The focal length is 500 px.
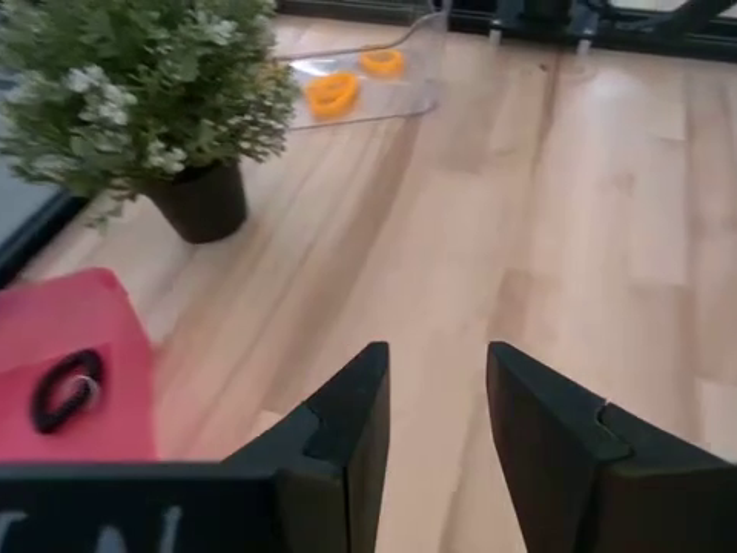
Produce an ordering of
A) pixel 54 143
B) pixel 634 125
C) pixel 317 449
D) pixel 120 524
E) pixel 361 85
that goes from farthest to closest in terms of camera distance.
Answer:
pixel 361 85 → pixel 634 125 → pixel 54 143 → pixel 317 449 → pixel 120 524

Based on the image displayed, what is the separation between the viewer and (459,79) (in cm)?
56.8

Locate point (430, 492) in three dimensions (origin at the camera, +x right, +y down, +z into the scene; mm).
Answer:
(37, 128, 291)

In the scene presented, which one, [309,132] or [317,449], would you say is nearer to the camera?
[317,449]

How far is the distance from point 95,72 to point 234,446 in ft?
0.758

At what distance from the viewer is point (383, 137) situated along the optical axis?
20.07 inches

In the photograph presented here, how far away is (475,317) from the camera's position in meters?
0.365

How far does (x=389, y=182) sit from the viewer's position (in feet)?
1.530

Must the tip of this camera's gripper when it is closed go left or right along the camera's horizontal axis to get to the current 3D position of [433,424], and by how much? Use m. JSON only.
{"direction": "right", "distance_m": 0.026}

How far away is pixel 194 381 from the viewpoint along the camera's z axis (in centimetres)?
35.2

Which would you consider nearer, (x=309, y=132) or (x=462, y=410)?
(x=462, y=410)

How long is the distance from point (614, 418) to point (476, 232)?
360 mm

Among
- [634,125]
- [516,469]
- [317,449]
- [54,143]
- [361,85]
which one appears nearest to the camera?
[317,449]

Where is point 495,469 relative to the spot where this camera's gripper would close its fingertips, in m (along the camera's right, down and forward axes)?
(0.061, 0.097, 0.187)

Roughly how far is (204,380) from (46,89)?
20.0 centimetres

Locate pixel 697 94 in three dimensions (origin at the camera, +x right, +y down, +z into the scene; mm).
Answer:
(357, -197, 517)

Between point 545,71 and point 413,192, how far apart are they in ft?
0.841

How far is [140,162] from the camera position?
1.007 ft

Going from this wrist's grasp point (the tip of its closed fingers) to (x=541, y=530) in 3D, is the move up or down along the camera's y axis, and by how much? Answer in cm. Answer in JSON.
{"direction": "down", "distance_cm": 1.9}

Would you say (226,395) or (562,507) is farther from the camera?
(226,395)

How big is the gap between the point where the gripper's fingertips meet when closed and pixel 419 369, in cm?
23.9

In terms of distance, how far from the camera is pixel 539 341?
1.141 ft

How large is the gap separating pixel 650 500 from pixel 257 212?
434 mm

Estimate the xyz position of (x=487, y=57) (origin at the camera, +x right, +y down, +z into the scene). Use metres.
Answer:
(0.144, -0.264, 0.593)

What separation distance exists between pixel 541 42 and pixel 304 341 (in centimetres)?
49.1

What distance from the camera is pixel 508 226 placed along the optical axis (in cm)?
41.9

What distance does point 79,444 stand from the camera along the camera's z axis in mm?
330
